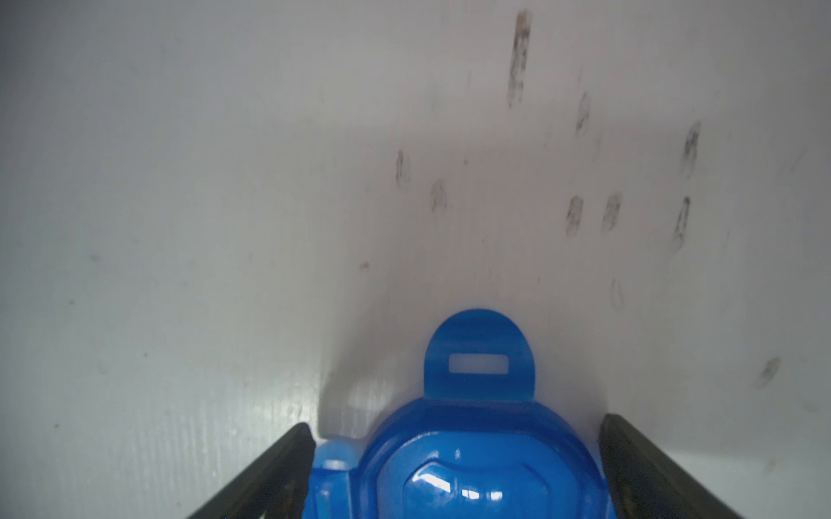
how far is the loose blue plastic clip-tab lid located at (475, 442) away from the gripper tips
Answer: 1.6 cm
